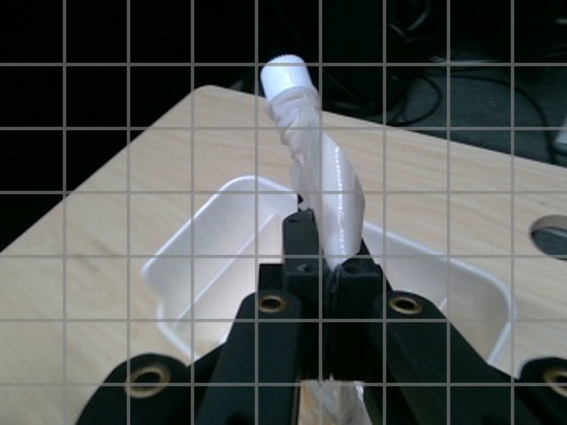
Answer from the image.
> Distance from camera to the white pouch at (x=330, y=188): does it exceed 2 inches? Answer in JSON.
{"value": true}
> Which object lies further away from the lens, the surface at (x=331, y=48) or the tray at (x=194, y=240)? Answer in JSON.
{"value": "surface at (x=331, y=48)"}
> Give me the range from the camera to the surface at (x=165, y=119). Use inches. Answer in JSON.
{"value_in": 23.9}
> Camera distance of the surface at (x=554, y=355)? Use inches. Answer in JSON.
{"value_in": 11.3}
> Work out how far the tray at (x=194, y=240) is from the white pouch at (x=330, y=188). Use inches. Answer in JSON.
{"value_in": 9.7}
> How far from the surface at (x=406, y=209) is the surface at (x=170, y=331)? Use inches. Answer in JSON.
{"value_in": 9.8}
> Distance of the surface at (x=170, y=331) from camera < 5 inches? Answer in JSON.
{"value": false}
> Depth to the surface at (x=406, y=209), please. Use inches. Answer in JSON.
{"value_in": 15.3}
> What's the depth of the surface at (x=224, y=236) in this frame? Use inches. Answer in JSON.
{"value_in": 13.5}
